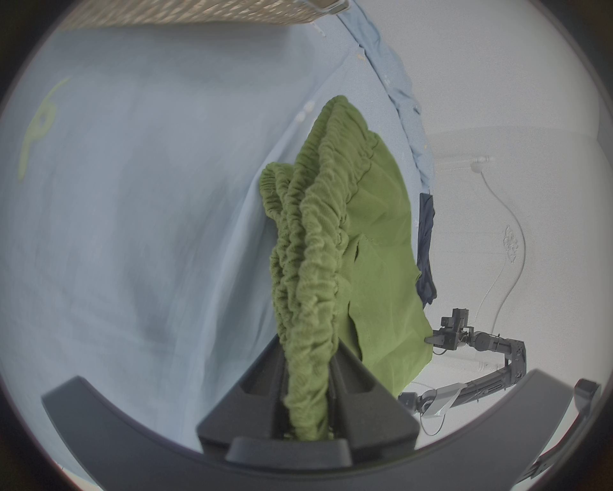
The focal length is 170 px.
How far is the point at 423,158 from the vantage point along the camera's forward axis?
613 millimetres

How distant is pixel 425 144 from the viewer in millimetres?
581

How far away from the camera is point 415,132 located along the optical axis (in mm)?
516

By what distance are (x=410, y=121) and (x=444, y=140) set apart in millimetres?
1260

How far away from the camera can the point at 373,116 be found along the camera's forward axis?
251mm

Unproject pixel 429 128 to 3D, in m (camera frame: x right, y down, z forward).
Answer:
(1.234, -1.173, 1.194)

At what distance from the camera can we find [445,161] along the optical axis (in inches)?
39.45

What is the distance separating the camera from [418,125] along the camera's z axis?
513mm

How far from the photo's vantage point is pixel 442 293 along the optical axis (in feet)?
2.561

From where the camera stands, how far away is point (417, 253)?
0.549 metres

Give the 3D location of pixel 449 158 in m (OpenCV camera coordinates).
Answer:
(1.163, -0.714, 0.988)

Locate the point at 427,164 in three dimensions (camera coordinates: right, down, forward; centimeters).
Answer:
(59.2, -40.2, 65.2)

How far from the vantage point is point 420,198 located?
61.1 cm

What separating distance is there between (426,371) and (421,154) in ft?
3.689
